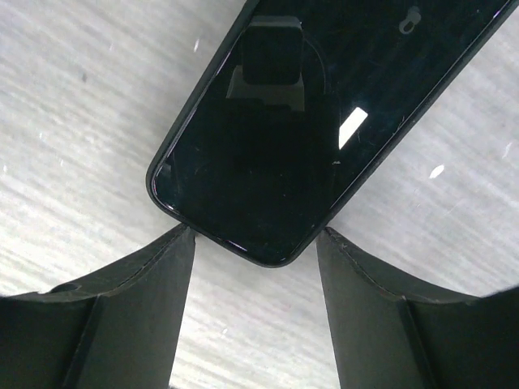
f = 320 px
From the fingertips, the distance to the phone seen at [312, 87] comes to 70 mm.
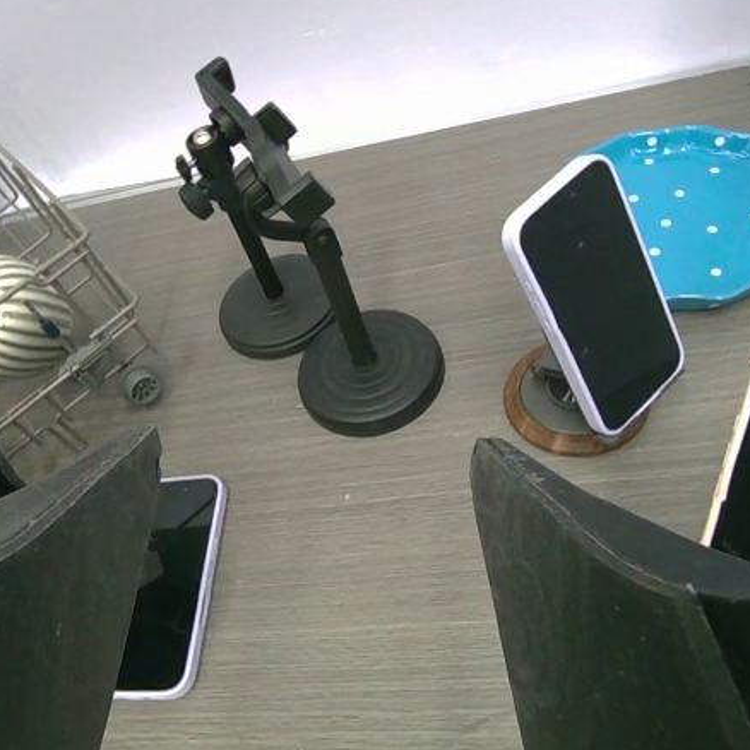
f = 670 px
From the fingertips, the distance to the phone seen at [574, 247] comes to 247 mm.
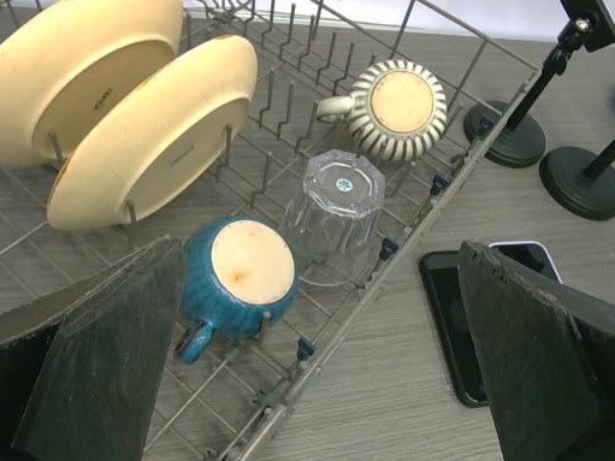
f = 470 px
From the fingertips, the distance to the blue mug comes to 175 mm.
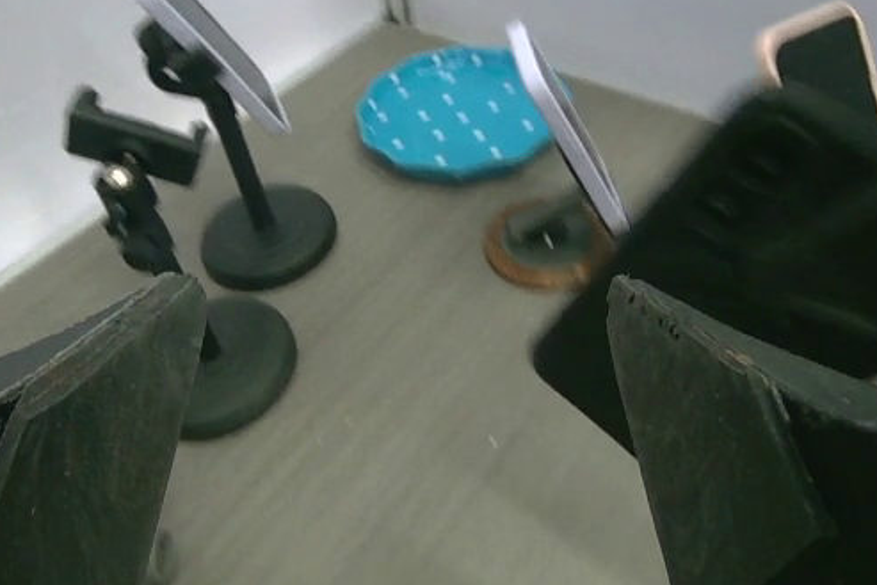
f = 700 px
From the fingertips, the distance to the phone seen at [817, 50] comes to 349 mm.
